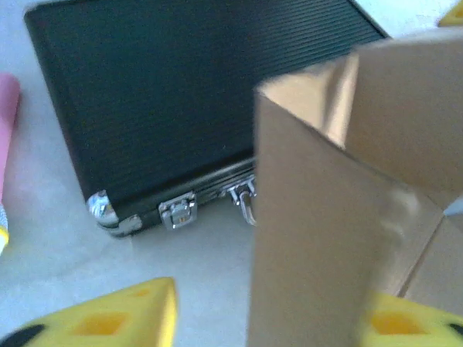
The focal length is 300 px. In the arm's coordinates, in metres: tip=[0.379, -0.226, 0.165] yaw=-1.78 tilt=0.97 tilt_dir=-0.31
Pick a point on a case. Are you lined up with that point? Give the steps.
Case: at (151, 74)
Where the gripper would land if lowered straight down: (215, 326)
Offset right in the picture ≈ -0.058 m
Offset up in the picture ≈ 0.167 m
Picture right, in the arm's axes = (cos(yaw), sin(yaw)) = (cos(-1.78), sin(-1.78)) = (-0.208, -0.978)
Picture up, in the arm's axes = (-sin(yaw), cos(yaw)) = (0.978, -0.208)
Move = offset right × picture right + offset up × picture up = -0.058 × (-0.208, -0.978) + 0.167 × (0.978, -0.208) = (0.175, 0.022) m
New position = tip + move = (0.379, -0.226) + (0.175, 0.022) = (0.554, -0.204) m
Distance to move = √(0.175² + 0.022²) = 0.176 m
Lined up (within 0.02 m)? 0.176 ≥ 0.02, so no
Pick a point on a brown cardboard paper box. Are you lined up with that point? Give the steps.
Brown cardboard paper box: at (394, 120)
Where the gripper would land if lowered straight down: (215, 326)
Offset right in the picture ≈ 0.053 m
Offset up in the picture ≈ 0.057 m
Picture right, in the arm's axes = (cos(yaw), sin(yaw)) = (cos(-1.78), sin(-1.78)) = (-0.208, -0.978)
Picture up, in the arm's axes = (-sin(yaw), cos(yaw)) = (0.978, -0.208)
Move = offset right × picture right + offset up × picture up = 0.053 × (-0.208, -0.978) + 0.057 × (0.978, -0.208) = (0.045, -0.064) m
New position = tip + move = (0.379, -0.226) + (0.045, -0.064) = (0.424, -0.290) m
Distance to move = √(0.045² + (-0.064)²) = 0.078 m
Lined up (within 0.02 m)? 0.078 ≥ 0.02, so no
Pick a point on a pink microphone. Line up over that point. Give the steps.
Pink microphone: at (14, 90)
Where the gripper would land if lowered straight down: (215, 326)
Offset right in the picture ≈ -0.187 m
Offset up in the picture ≈ 0.187 m
Picture right, in the arm's axes = (cos(yaw), sin(yaw)) = (cos(-1.78), sin(-1.78)) = (-0.208, -0.978)
Picture up, in the arm's axes = (-sin(yaw), cos(yaw)) = (0.978, -0.208)
Move = offset right × picture right + offset up × picture up = -0.187 × (-0.208, -0.978) + 0.187 × (0.978, -0.208) = (0.222, 0.144) m
New position = tip + move = (0.379, -0.226) + (0.222, 0.144) = (0.601, -0.082) m
Distance to move = √(0.222² + 0.144²) = 0.265 m
Already lined up (within 0.02 m)? 0.265 ≥ 0.02, so no
